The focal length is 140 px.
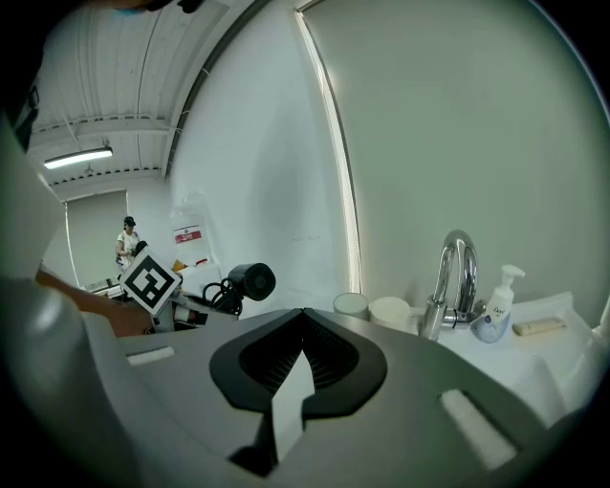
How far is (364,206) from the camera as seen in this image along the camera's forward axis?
45.3 centimetres

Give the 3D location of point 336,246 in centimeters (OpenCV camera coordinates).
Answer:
(8.9, 0.7, 40.8)

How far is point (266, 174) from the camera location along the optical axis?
0.494 meters

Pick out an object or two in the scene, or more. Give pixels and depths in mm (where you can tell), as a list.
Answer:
- black hair dryer [250, 279]: 259 mm
- soap bar [536, 325]
- soap dispenser [494, 310]

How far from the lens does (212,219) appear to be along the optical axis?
0.864 meters

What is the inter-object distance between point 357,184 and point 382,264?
287mm

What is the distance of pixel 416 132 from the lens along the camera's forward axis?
0.299 m

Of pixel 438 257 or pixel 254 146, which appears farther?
pixel 254 146

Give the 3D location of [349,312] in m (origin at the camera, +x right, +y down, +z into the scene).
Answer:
(0.095, 0.147, 0.287)

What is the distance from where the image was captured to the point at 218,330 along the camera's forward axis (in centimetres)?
7.0

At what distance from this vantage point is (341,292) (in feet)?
1.420

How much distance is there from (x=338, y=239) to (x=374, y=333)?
35.9 cm

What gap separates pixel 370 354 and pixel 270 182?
21.27 inches

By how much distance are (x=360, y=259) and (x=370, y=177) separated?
28.4 cm

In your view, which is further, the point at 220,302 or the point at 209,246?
the point at 209,246

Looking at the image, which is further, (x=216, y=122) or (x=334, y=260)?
(x=216, y=122)

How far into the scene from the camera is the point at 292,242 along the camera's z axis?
1.604 ft

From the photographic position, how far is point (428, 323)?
0.223 meters
